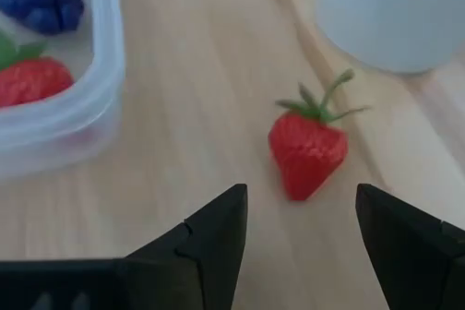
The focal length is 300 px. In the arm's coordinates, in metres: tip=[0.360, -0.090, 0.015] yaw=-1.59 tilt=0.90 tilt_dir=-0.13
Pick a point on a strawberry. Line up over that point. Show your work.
Strawberry: at (24, 81)
Spot straight below the gripper: (294, 218)
Gap right in the image ≈ -0.103 m
Gap up in the image ≈ 0.035 m
Image right, in the arm's axes = (cos(yaw), sin(yaw)) = (cos(-1.59), sin(-1.59)) = (-0.019, -1.000)
Image up, in the arm's axes = (-sin(yaw), cos(yaw)) = (1.000, -0.019)
Move = gap right × image right + gap up × image up = -0.103 × (-0.019, -1.000) + 0.035 × (1.000, -0.019) = (0.037, 0.102) m
Goal = tip + move = (0.360, -0.090) + (0.037, 0.102) = (0.397, 0.012) m
Length of the move = √(0.037² + 0.102²) = 0.109 m
Lined up before moving (within 0.02 m)? 0.109 ≥ 0.02, so no
